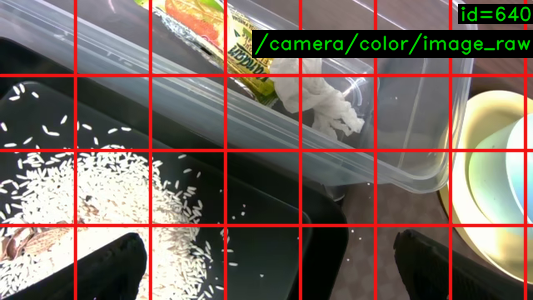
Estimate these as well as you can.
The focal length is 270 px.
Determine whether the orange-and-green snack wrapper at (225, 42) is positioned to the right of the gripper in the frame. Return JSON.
{"result": false}

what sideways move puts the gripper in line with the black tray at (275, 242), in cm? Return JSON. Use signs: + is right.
{"right_cm": 0.6}

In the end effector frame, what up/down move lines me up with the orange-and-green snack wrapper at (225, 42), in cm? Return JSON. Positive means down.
{"down_cm": -5.4}

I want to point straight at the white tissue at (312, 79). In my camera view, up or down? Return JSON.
{"result": "up"}

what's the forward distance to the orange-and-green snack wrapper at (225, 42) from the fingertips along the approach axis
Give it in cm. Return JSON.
{"result_cm": 17.6}

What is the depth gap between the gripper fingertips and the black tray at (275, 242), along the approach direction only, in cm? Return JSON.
{"result_cm": 8.8}

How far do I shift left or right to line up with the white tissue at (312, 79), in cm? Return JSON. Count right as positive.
{"right_cm": 3.3}

